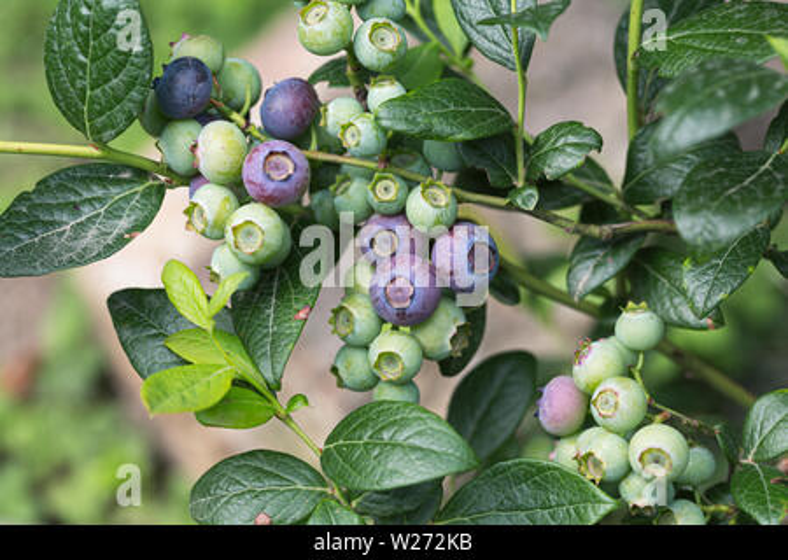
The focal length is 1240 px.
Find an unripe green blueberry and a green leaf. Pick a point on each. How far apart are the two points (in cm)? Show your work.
Unripe green blueberry: pixel (258, 235), depth ≈ 26.1 cm
Green leaf: pixel (527, 497), depth ≈ 26.5 cm
Difference in the image plane ≈ 8.0 cm
Depth difference = 26.5 - 26.1 = 0.4 cm
Straight-line distance = √(difference in the image plane² + depth difference²) = √(8.0² + 0.4²) = 8.0 cm
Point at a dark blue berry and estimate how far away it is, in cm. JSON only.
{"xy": [184, 88], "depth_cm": 26.5}
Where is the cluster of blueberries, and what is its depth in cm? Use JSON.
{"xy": [622, 422], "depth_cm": 26.5}
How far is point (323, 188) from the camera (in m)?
0.289
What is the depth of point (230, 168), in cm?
26.4
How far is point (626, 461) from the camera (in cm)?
26.5
